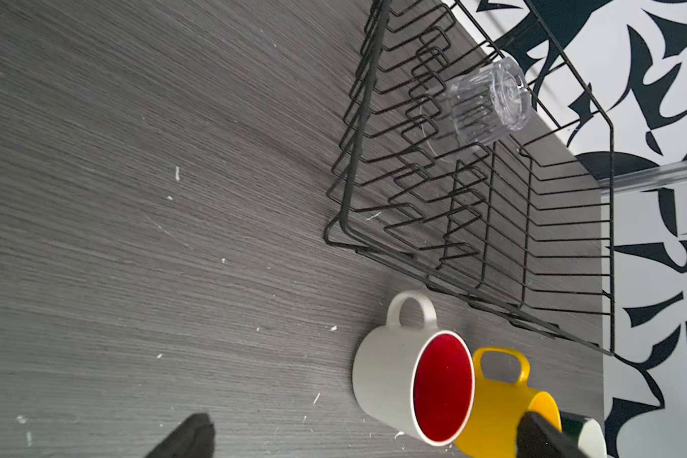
Operator check: the yellow mug at pixel (503, 400) left or right of TCP?
right
How far are the pincers' tips from the red-lined mug at pixel (412, 364), in m?
0.180
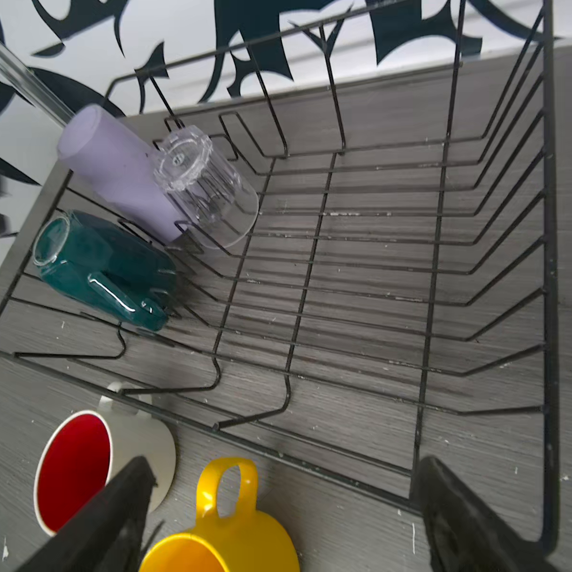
Operator check: the dish rack at pixel (380, 296) left or right of TCP?
right
How far are the pincers' tips from the lilac tumbler at pixel (101, 148), in m?
0.316
